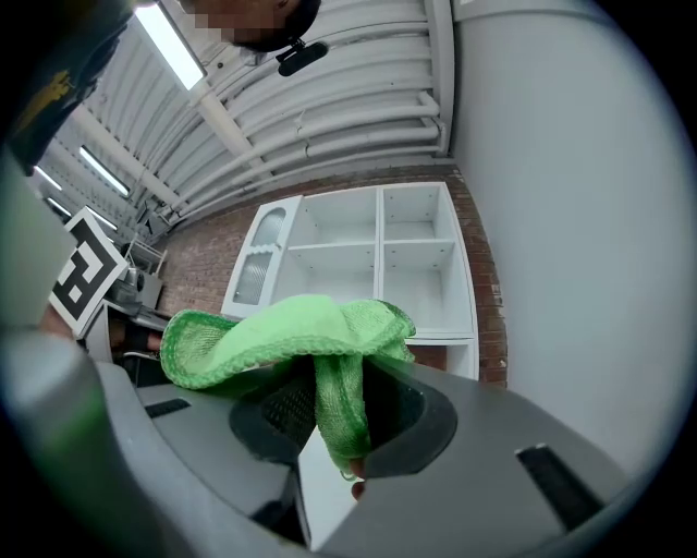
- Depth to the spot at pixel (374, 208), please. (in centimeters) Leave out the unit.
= 82.6
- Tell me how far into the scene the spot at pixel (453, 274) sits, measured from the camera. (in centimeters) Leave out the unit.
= 53.2
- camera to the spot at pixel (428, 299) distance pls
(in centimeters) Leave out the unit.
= 68.4
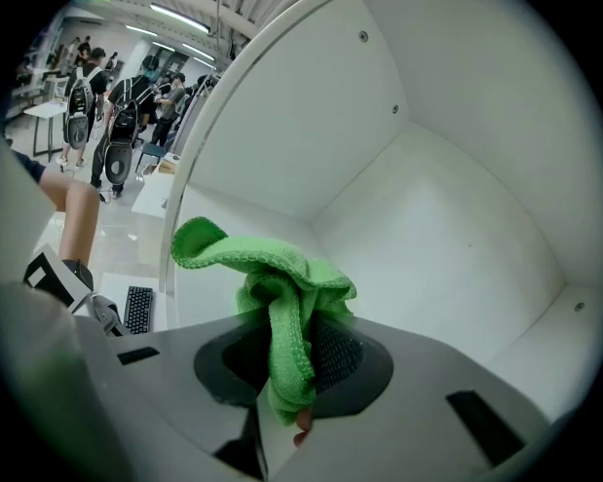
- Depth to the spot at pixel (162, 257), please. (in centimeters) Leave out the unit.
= 21.1
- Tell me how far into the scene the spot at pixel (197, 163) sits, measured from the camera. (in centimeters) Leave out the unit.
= 13.5
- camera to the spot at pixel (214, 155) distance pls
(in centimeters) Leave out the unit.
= 13.8
